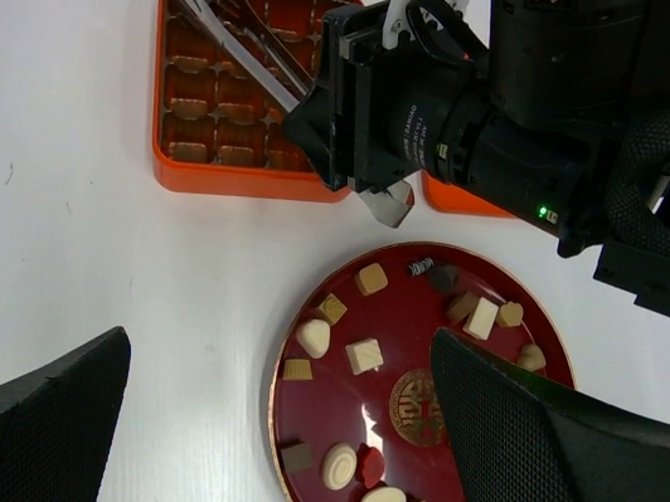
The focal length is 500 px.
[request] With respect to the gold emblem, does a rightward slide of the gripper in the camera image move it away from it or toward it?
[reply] Toward it.
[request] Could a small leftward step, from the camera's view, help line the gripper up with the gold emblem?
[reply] No.
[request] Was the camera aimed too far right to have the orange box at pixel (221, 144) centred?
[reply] Yes.
